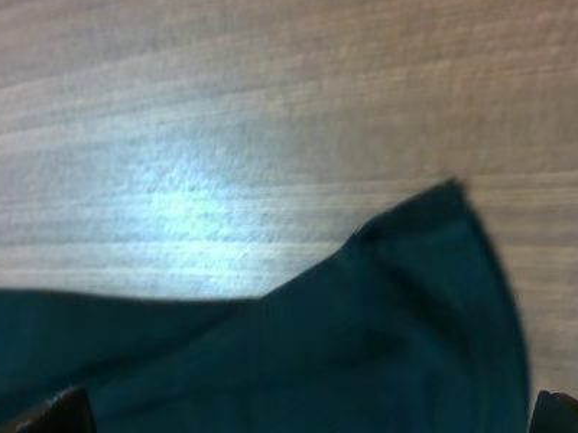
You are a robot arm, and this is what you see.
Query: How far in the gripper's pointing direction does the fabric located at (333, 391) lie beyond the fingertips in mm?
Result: 81 millimeters.
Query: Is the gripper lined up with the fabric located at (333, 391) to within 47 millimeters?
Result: No.
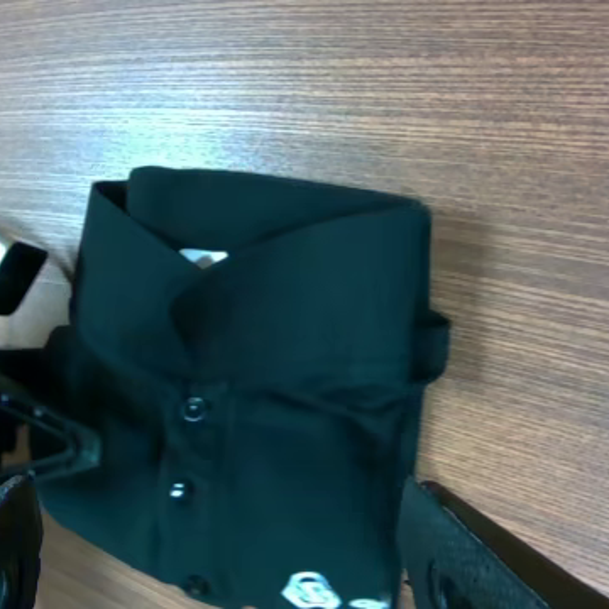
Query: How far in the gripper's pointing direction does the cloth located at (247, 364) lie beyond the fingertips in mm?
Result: 144 millimeters.
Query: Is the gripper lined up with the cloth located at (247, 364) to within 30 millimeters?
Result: No.
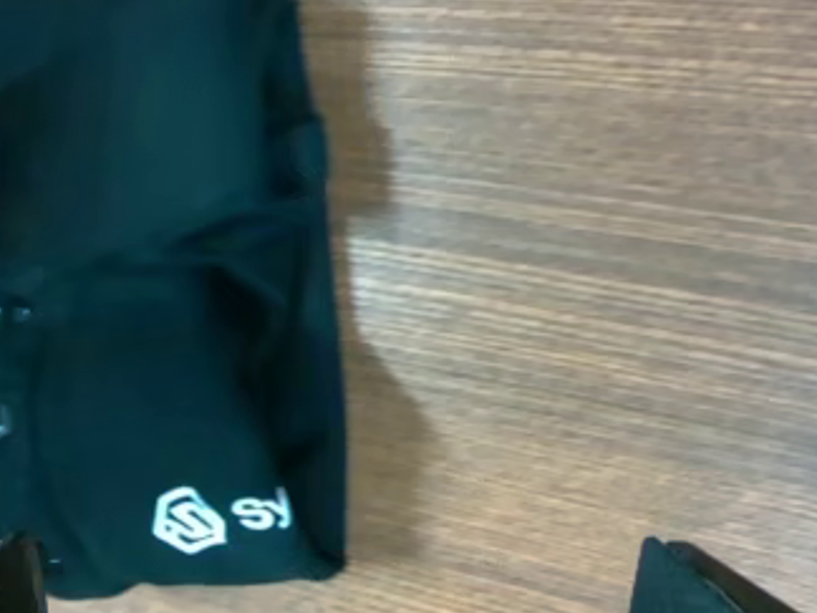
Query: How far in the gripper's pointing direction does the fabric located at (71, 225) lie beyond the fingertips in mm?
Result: 166 millimeters.
